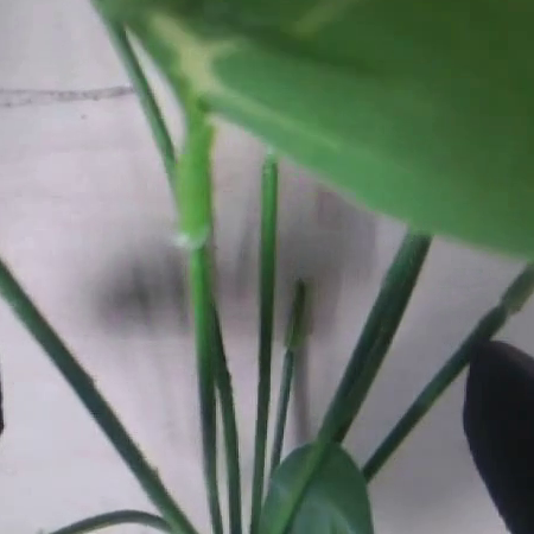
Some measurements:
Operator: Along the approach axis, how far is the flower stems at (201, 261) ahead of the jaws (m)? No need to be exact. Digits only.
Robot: 0.04
